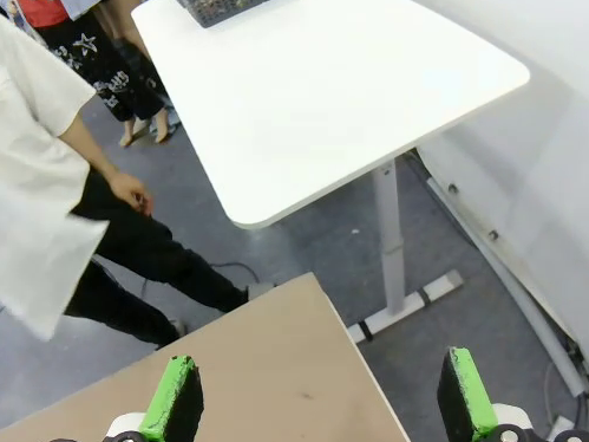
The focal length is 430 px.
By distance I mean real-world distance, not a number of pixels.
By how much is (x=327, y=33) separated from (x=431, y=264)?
2.912 ft

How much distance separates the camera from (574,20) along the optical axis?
583 millimetres

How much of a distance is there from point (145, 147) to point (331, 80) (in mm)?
1701

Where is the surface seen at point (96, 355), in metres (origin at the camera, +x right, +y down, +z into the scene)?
(-0.763, 0.510, 1.473)

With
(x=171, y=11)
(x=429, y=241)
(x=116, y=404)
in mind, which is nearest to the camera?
(x=116, y=404)

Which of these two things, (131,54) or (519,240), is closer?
(519,240)

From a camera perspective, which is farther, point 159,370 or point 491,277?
point 491,277

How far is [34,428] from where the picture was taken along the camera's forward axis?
17.78 inches

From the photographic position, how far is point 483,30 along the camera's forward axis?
861 millimetres

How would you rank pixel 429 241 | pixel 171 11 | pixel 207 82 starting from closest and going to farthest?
pixel 207 82 → pixel 171 11 → pixel 429 241

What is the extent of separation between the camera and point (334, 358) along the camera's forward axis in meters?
0.429

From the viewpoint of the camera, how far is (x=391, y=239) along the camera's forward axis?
3.007 feet

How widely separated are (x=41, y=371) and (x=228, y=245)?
95.7 cm

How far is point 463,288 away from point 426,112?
89.0 centimetres

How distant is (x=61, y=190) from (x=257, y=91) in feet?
1.299

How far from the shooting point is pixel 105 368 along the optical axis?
1427 millimetres

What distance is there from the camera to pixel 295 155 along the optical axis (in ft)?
1.963

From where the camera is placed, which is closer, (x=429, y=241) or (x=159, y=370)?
(x=159, y=370)

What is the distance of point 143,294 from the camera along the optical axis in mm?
1577

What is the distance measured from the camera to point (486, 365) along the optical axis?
114.8 centimetres

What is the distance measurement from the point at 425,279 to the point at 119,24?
1708 millimetres

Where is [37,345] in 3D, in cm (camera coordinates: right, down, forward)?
(-111.1, 52.6, 156.5)

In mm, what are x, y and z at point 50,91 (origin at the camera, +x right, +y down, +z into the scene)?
(-431, -237, 656)
